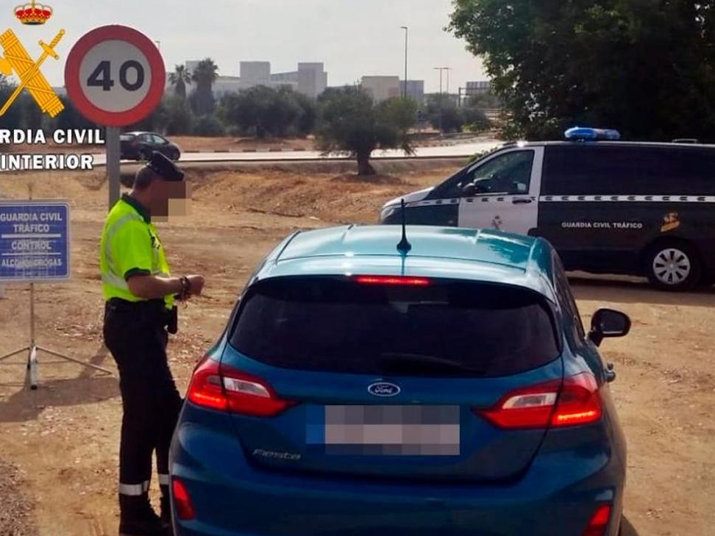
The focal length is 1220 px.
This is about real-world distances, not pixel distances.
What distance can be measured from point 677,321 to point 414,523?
9.66 m

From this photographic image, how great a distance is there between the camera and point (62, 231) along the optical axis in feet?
32.2

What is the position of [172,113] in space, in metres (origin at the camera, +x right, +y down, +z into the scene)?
(-12.05, -10.06, 79.85)

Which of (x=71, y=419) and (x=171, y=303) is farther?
(x=71, y=419)

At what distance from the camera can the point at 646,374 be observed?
1020 centimetres

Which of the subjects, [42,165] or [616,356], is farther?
[42,165]

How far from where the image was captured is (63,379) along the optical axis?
30.1 feet

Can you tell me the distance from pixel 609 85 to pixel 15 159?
86.8ft

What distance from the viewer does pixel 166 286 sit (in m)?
5.57

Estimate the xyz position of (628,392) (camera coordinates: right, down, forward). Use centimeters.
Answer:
(210, 97, 944)

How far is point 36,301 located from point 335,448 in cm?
896

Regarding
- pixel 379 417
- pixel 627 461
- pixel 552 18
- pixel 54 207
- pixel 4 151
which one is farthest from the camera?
pixel 4 151

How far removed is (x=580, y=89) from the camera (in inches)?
886

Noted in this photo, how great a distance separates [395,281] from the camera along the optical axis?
4366 mm

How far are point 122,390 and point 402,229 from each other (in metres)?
1.63

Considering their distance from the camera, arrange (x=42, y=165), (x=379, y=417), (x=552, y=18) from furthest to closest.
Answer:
(x=42, y=165), (x=552, y=18), (x=379, y=417)

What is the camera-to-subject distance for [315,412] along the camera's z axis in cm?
418

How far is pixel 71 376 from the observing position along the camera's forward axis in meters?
9.27

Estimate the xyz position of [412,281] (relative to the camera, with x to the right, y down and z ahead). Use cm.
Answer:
(20, 5, 437)

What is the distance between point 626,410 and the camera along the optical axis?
8828mm

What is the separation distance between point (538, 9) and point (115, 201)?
15.8m

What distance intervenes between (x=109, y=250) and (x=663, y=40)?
16911 mm

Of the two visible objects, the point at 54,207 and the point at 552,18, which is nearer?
the point at 54,207
